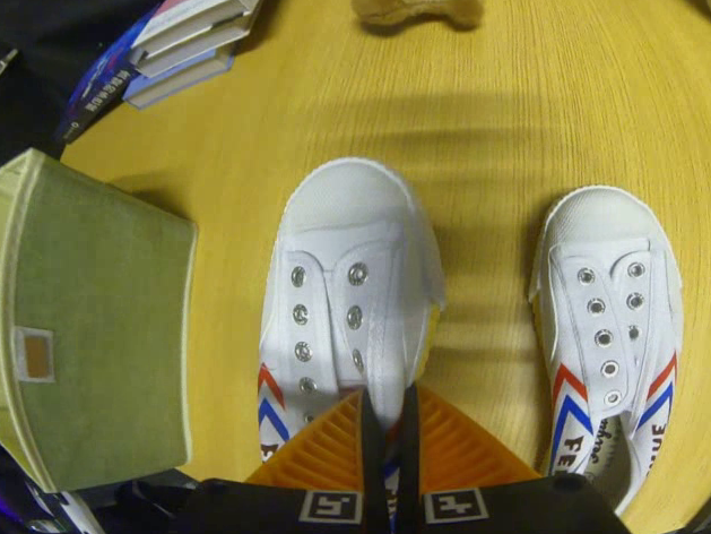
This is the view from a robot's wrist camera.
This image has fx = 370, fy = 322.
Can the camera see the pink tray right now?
no

Tell me how far into the scene the round yellow wooden table near x=679, y=164 sits, measured from the camera. Round it. Tell me briefly.
Around 18 centimeters.

